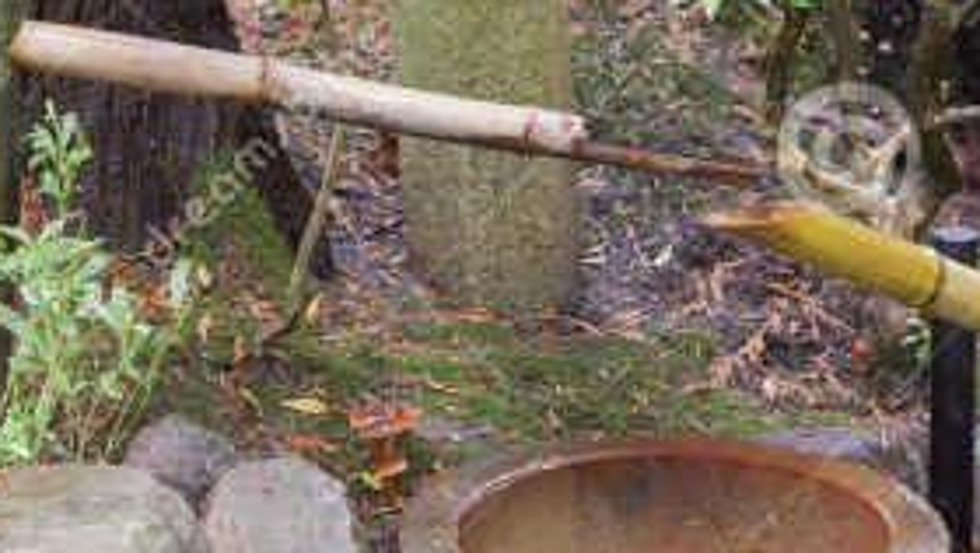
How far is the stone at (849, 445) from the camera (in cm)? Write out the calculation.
Endpoints: (772, 434), (922, 487)
Real size: about 28.0 cm
Apparent size = sqrt((922 - 772)^2 + (487 - 434)^2) = 159 px
Focal length: about 2820 px
Distance from the camera = focal length * real size / apparent size = 2820 * 28.0 / 159 = 496.6 cm
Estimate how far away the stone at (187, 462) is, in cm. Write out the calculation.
Endpoints: (136, 431), (219, 481)
Real size: about 15.1 cm
Apparent size = sqrt((219 - 136)^2 + (481 - 431)^2) = 97 px
Distance from the camera = focal length * real size / apparent size = 2820 * 15.1 / 97 = 439.0 cm
